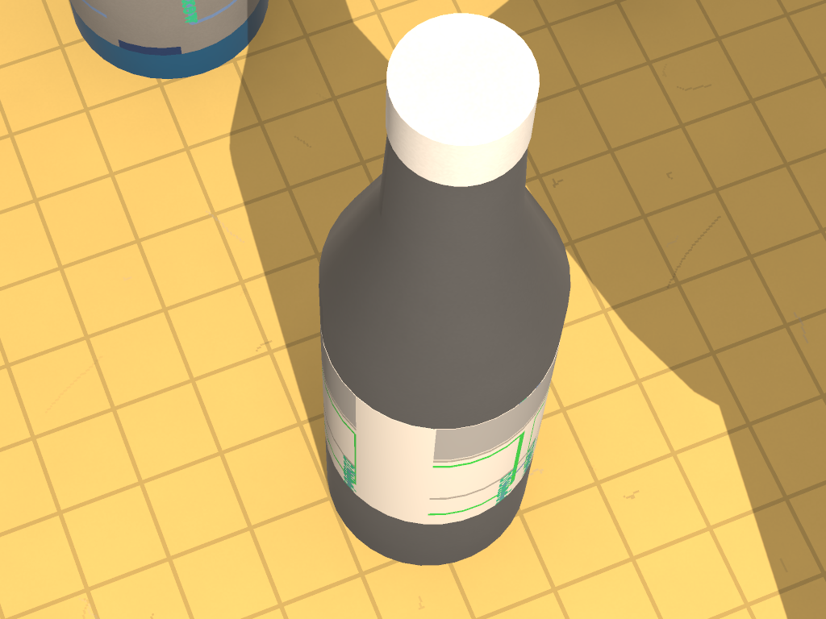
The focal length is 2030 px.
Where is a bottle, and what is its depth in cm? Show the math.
Position in the image: (442, 303)
Endpoints: (319, 294), (569, 285)
Size in pixels = sqrt((569 - 319)^2 + (294 - 285)^2) = 250 px
Real size ≈ 5.9 cm
Distance from the camera = focal length * real size / size in pixels = 2030 * 5.9 / 250 = 47.9 cm
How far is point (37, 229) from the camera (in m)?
0.638
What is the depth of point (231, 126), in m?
0.654
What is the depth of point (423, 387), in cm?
46.9
